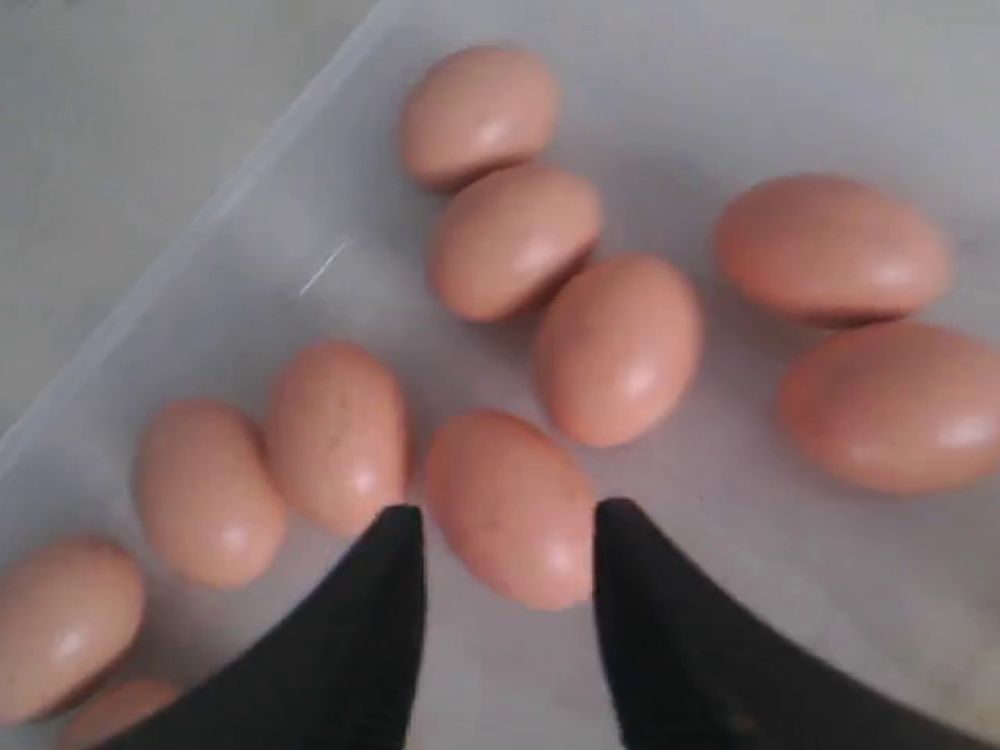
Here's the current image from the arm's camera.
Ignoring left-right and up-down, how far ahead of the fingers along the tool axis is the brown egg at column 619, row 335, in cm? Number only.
8.6
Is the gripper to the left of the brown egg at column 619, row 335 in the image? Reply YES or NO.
YES
